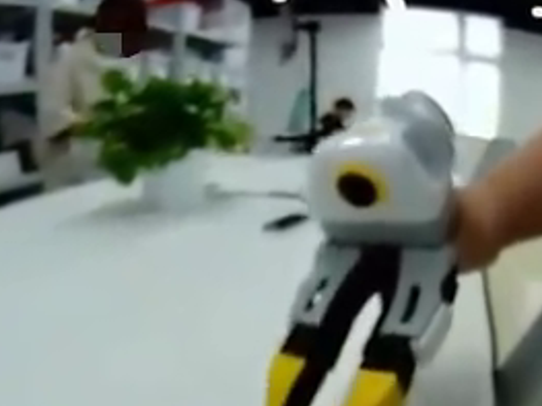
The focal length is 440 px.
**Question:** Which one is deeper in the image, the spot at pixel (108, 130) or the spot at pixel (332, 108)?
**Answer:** the spot at pixel (332, 108)

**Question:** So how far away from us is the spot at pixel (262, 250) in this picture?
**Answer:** 2.0 feet

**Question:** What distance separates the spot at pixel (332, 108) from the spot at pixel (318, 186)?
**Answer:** 16.1 feet

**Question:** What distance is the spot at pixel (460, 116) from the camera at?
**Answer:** 14.8 feet

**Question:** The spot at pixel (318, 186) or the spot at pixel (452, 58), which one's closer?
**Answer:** the spot at pixel (318, 186)

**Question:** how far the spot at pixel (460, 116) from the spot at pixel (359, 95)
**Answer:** 3.8 feet

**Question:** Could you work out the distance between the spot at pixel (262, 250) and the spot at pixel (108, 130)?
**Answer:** 1.4 feet

